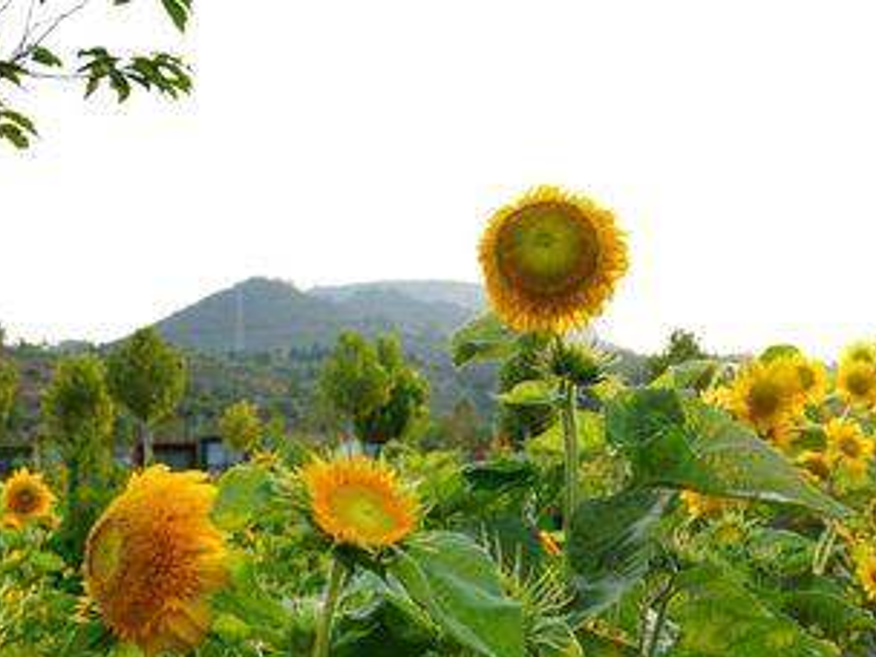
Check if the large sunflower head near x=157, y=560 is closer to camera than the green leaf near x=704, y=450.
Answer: yes
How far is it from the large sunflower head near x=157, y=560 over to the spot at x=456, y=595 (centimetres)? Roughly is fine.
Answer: about 22cm
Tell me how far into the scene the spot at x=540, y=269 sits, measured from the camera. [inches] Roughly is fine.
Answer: about 84in
